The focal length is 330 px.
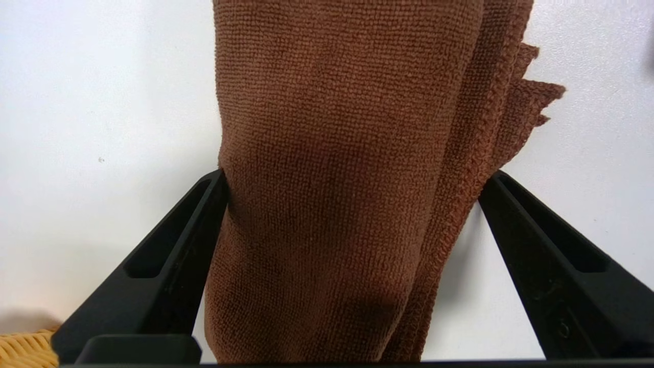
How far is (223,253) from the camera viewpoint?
0.394ft

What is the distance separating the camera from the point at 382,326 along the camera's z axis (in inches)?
4.12

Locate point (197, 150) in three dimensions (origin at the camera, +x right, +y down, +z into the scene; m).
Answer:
(-0.054, -0.015, 0.138)

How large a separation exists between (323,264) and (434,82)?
63 mm

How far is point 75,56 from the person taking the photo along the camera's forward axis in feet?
0.44

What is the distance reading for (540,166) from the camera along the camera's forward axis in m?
0.12

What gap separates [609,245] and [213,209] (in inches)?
5.62

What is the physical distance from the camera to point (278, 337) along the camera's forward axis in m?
0.12

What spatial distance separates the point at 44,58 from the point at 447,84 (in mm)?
161

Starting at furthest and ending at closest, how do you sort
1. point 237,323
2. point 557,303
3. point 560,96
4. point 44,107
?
point 44,107
point 237,323
point 560,96
point 557,303

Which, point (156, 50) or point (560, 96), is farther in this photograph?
point (156, 50)

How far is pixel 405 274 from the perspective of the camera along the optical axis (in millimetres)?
101

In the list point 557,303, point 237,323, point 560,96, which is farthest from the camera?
point 237,323

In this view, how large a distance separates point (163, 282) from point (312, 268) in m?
0.05

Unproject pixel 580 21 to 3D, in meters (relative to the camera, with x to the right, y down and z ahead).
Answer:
(0.079, -0.051, 0.101)

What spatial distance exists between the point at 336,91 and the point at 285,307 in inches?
2.99

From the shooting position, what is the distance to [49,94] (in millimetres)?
142

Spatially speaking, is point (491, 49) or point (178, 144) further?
point (178, 144)

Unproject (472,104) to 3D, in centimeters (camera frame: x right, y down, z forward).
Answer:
(4.2, -2.3, 9.3)

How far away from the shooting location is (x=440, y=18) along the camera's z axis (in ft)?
0.27

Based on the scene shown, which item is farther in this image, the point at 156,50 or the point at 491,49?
the point at 156,50

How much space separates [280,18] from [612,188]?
0.13m

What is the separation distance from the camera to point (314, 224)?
103 mm
